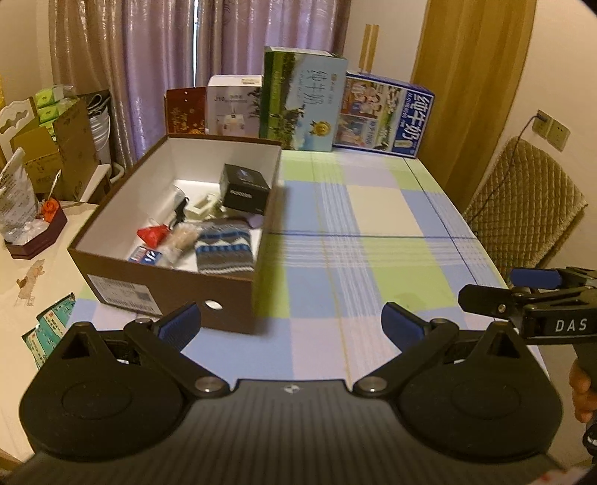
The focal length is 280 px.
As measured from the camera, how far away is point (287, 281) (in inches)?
16.56

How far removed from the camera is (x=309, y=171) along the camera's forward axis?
0.662 meters

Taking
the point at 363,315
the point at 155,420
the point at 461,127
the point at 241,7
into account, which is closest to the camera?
the point at 155,420

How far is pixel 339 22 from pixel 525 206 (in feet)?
4.216

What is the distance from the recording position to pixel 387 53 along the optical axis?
82.4 cm

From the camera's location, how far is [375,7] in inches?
32.74

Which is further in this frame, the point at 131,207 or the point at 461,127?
the point at 461,127

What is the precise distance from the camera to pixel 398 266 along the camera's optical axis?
18.29 inches

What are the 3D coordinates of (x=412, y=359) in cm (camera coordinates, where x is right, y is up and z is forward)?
(3.4, -3.5, 6.7)

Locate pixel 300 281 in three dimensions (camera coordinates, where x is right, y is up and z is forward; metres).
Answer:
(0.015, -0.070, 0.423)

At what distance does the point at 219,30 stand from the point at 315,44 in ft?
1.739

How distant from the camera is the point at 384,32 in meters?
0.815

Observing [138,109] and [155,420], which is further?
[138,109]

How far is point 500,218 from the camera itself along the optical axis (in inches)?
32.66

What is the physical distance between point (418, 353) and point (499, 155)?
1.127m

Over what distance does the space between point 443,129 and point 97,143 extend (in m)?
1.651

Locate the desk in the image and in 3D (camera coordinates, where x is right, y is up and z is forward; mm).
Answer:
(374, 208), at (178, 59, 581)

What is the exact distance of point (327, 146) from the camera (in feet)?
2.411
